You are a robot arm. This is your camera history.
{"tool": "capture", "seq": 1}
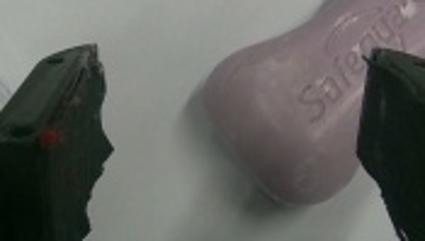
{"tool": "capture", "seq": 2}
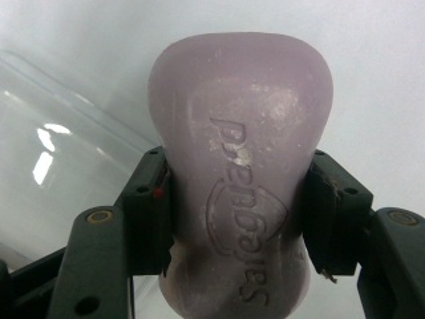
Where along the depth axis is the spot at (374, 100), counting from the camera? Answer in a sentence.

The depth of the spot at (374, 100) is 13.7 cm.

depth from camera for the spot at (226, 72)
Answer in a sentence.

The estimated depth of the spot at (226, 72) from the camera is 6.8 cm.

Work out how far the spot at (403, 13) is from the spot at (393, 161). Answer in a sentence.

The vector from the spot at (403, 13) to the spot at (393, 161) has a length of 6.8 cm.

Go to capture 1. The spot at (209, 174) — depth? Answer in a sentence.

The spot at (209, 174) has a depth from the camera of 17.3 cm.

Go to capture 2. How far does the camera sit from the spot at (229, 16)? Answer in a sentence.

The z-distance from the camera to the spot at (229, 16) is 12.9 cm.

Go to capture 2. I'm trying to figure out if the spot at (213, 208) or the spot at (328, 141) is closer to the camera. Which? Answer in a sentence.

Of the two, the spot at (213, 208) and the spot at (328, 141), the one nearest the camera is the spot at (213, 208).

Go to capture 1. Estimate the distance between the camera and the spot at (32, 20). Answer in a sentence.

From the lens, the spot at (32, 20) is about 19.2 cm away.

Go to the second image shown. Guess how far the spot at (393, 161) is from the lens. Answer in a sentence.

The distance from the camera to the spot at (393, 161) is 14.5 cm.

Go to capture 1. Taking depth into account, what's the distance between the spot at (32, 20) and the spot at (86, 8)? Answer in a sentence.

The spot at (86, 8) lies at a distance from the spot at (32, 20) of about 2.1 cm.

